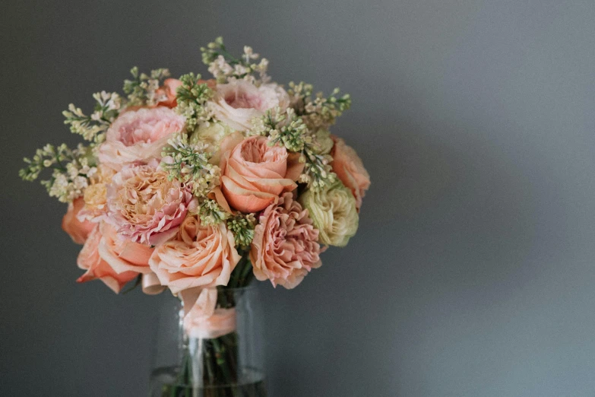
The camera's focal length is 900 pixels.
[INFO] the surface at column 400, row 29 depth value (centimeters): 92
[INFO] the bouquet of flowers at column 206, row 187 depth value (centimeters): 73
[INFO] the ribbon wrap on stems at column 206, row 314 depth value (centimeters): 78
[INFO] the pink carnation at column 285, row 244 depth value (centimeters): 74
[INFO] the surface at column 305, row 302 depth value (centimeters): 94
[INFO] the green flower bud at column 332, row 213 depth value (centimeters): 75
